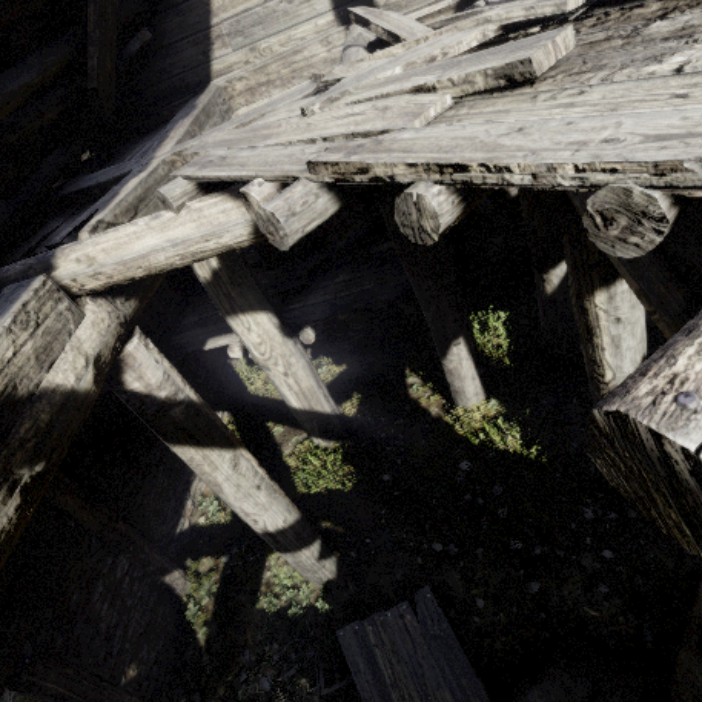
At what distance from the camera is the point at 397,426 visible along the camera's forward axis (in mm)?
8278

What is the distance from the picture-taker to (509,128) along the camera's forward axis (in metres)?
1.83

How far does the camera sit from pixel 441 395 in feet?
27.9

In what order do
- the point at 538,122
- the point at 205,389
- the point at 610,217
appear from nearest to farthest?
the point at 610,217, the point at 538,122, the point at 205,389

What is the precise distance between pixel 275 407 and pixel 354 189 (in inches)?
316

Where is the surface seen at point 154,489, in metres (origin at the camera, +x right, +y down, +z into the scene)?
(-3.07, 2.17, 7.77)

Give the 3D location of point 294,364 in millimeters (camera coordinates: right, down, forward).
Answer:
(-810, 199, 7088)

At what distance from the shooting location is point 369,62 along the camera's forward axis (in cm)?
410

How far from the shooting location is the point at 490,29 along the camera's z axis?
3286 millimetres

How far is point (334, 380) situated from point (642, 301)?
26.1 feet

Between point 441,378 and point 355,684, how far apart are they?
15.9 ft

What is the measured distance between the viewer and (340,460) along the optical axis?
8.28 metres

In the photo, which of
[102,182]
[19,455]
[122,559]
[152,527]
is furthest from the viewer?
[152,527]

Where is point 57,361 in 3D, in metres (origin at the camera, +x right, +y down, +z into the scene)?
(-2.03, 0.07, 3.45)

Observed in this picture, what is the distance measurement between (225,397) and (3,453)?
24.9ft

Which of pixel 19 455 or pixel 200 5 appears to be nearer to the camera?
pixel 19 455

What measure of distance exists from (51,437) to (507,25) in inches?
160

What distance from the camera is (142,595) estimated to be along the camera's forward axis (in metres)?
7.18

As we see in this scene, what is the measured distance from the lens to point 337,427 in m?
8.23

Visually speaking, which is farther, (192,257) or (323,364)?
(323,364)

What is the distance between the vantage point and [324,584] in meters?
7.11

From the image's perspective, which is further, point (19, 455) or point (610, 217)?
point (19, 455)

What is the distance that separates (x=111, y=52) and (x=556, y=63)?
4.69 m
